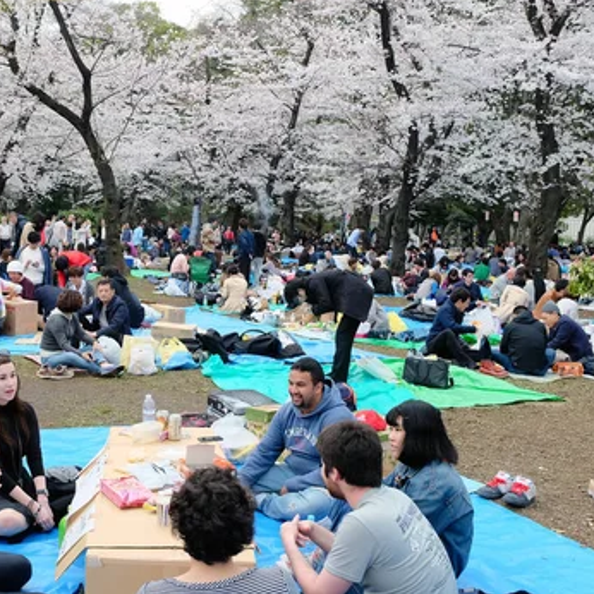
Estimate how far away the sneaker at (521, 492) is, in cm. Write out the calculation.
Edge pixels: (501, 497), (535, 497)
True span across the view ≈ 21.2 cm
Apparent span = 535 − 501 = 34 px
Focal length ≈ 790 px
Distance = focal length × true span ÷ apparent span = 790 × 21.2 ÷ 34 = 492.6 cm
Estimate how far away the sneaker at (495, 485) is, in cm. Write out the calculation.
Edge pixels: (481, 497), (511, 474)
True span across the view ≈ 23.9 cm
Apparent span = √((511 − 481)² + (497 − 474)²) = 38 px
Distance = focal length × true span ÷ apparent span = 790 × 23.9 ÷ 38 = 496.9 cm
